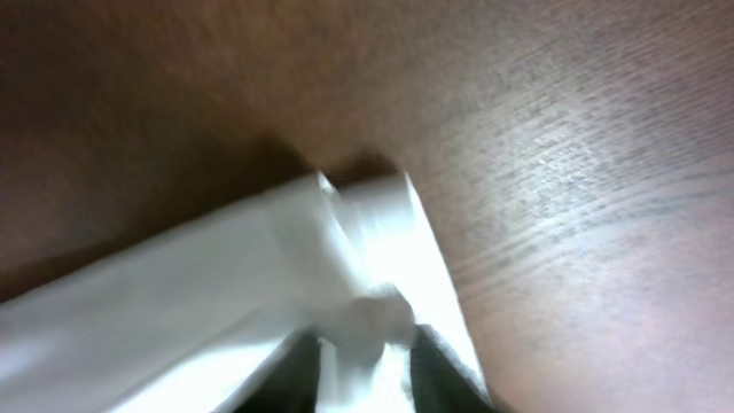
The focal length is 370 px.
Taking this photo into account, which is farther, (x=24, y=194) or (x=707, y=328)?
(x=707, y=328)

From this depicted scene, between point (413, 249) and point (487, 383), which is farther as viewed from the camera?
point (487, 383)

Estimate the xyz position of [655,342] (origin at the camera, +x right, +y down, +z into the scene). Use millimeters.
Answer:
(169, 80, 213)

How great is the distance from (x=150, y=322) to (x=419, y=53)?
141 mm

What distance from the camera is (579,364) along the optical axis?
21.3 centimetres

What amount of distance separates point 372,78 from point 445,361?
86 millimetres

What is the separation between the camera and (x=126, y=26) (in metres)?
0.102

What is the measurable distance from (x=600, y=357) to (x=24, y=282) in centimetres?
28.0

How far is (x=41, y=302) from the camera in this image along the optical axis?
140mm

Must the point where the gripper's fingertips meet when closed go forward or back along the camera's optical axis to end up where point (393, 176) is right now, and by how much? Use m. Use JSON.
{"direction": "forward", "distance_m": 0.042}

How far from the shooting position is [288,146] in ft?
0.411

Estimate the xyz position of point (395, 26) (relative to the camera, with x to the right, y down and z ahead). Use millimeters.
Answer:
(9, -54, 112)

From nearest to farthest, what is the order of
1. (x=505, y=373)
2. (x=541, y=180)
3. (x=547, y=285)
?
1. (x=541, y=180)
2. (x=547, y=285)
3. (x=505, y=373)

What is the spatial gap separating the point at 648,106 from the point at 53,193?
211 mm

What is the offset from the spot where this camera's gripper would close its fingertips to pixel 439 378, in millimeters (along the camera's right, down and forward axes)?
(14, -4, -30)

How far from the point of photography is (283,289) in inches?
5.66

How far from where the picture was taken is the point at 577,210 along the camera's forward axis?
0.513 ft

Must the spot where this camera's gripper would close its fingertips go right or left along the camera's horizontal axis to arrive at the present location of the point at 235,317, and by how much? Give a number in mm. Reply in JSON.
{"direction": "left", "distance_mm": 51}

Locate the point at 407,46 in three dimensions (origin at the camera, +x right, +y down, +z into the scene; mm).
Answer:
(14, -49, 115)

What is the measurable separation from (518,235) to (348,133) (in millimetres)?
87

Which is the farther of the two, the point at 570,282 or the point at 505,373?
the point at 505,373

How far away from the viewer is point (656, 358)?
222 mm

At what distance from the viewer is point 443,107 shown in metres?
0.126

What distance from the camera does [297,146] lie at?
0.126 m

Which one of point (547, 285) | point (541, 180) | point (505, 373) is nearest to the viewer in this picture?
point (541, 180)

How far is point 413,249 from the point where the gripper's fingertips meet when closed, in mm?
59

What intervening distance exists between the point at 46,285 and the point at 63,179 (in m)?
0.048
